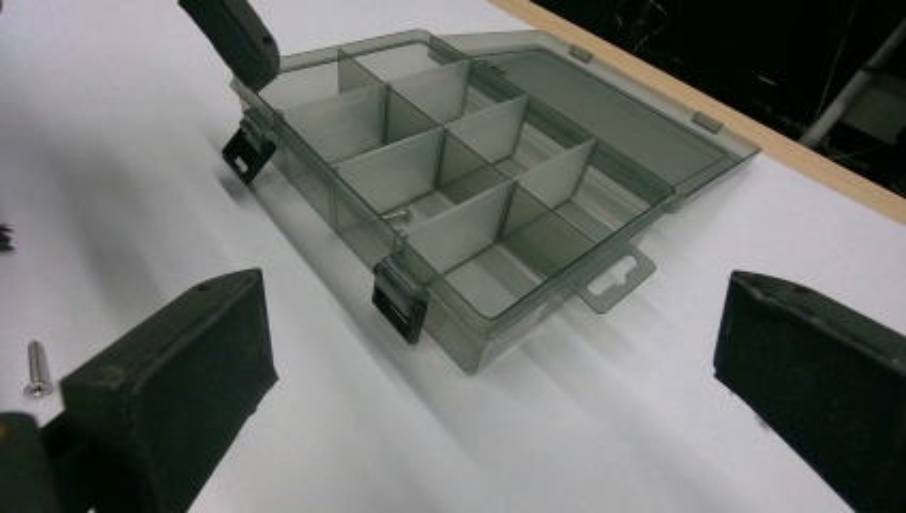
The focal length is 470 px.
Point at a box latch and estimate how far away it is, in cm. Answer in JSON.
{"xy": [398, 296], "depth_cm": 17.6}
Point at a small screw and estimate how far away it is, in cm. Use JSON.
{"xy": [39, 387], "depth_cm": 15.9}
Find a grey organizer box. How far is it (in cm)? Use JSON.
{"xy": [481, 225], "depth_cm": 21.3}
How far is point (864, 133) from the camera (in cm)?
128.1
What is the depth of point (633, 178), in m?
0.235
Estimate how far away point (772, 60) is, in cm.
154.7
